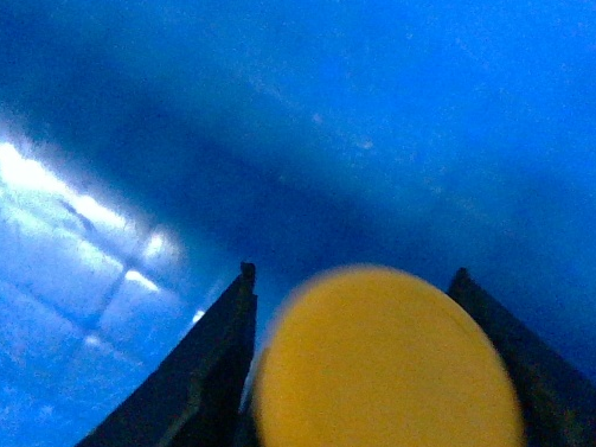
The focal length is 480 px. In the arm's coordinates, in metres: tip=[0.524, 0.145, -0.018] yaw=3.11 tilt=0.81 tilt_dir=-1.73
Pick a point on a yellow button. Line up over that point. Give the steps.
Yellow button: pixel (389, 372)
Going straight down, the gripper lands at: (350, 289)
Offset right in the image ≈ -0.002 m
Offset up in the image ≈ -0.013 m
Image right, in the arm's axes = (cos(yaw), sin(yaw)) = (cos(3.11), sin(3.11)) = (-1.000, 0.032)
Image up, in the arm's axes = (-sin(yaw), cos(yaw)) = (-0.032, -1.000)
Move = offset right · image right + offset up · image up = -0.002 · (-1.000, 0.032) + (-0.013) · (-0.032, -1.000) = (0.002, 0.013) m
New position = tip + move = (0.524, 0.145) + (0.002, 0.013) = (0.526, 0.158) m
Length of the move = √(0.002² + 0.013²) = 0.013 m
Lined up before the move (within 0.02 m)? 0.013 < 0.02, so yes
